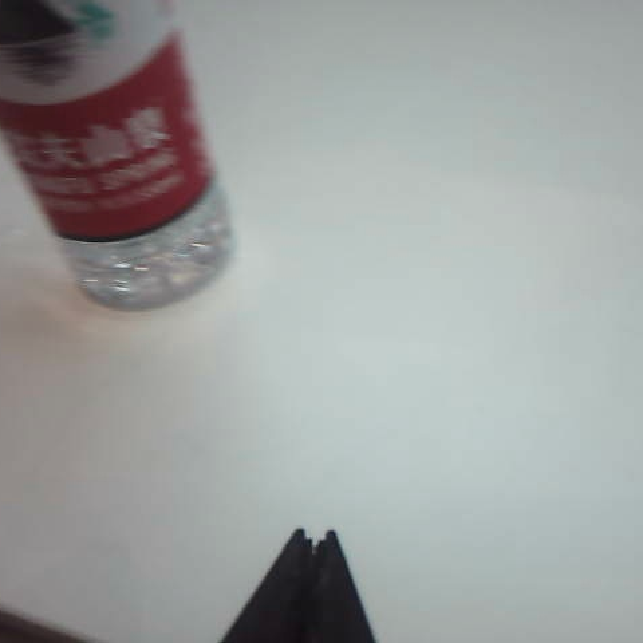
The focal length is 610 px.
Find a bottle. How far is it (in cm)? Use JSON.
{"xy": [81, 79], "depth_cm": 16.4}
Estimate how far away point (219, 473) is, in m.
0.185
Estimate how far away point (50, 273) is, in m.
0.249
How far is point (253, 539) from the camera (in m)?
0.171
